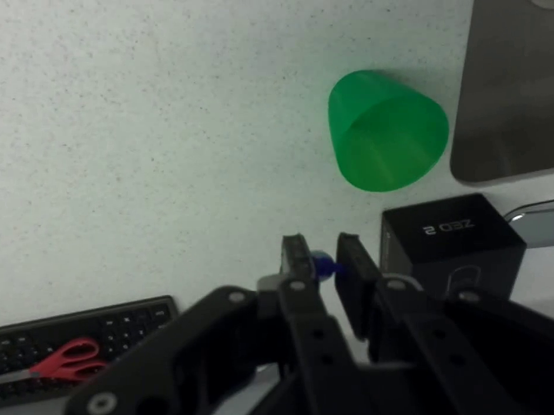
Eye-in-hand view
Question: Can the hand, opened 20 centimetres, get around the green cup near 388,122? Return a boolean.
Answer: True

